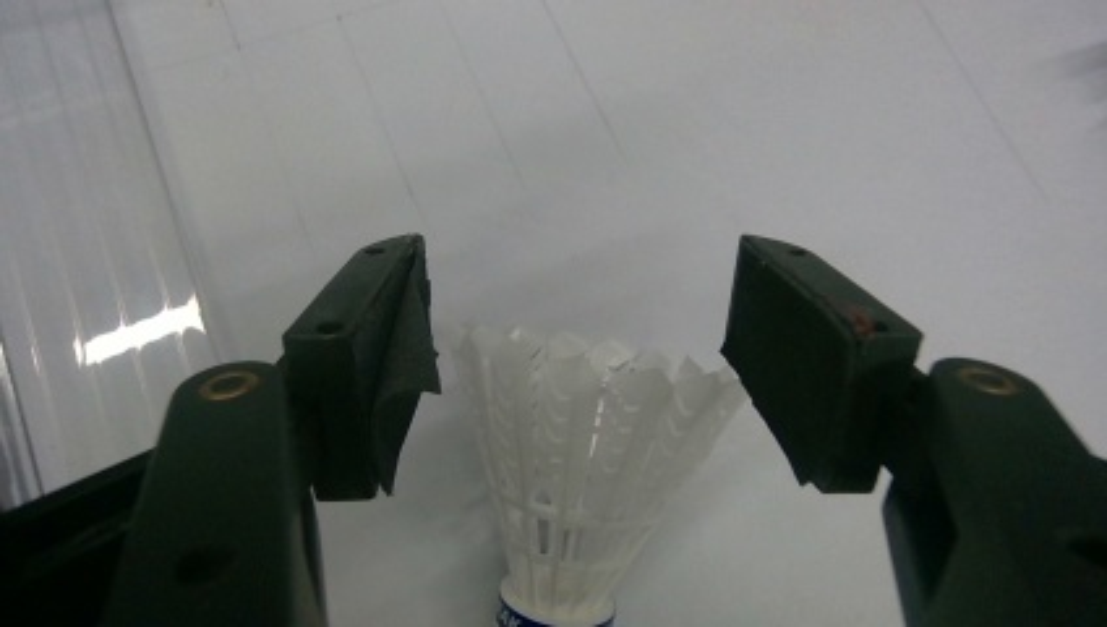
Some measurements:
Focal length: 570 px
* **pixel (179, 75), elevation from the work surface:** 0in
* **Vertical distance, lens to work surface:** 6in
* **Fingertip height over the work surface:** 2in
